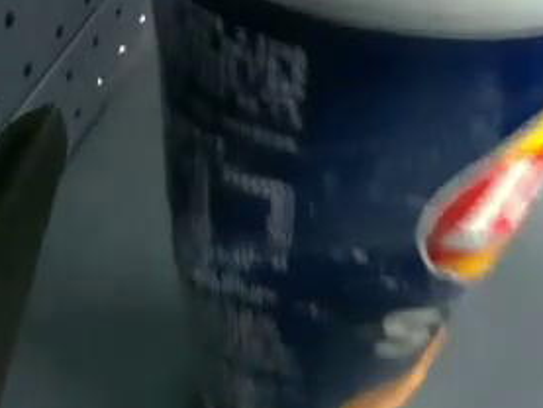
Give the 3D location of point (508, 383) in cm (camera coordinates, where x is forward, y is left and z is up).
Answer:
(24.5, -8.9, -6.7)

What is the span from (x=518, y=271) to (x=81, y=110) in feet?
0.706

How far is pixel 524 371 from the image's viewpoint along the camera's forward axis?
24.7 centimetres

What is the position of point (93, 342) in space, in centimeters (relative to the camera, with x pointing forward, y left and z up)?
(25.6, 7.0, -5.4)

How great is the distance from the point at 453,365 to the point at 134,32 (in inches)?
9.32

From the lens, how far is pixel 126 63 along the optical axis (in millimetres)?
351

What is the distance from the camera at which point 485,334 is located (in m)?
0.257

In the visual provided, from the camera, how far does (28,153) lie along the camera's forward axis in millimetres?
107

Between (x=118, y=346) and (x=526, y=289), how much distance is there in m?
0.167

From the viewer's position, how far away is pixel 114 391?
245 millimetres

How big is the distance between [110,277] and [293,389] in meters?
0.150

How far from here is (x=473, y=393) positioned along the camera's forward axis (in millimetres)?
243

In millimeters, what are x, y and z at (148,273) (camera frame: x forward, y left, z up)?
(275, 52, -29)

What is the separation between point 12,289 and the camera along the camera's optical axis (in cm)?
10.0

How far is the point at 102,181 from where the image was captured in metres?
0.305

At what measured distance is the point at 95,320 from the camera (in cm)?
26.1

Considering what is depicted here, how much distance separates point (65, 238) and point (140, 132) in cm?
7.0
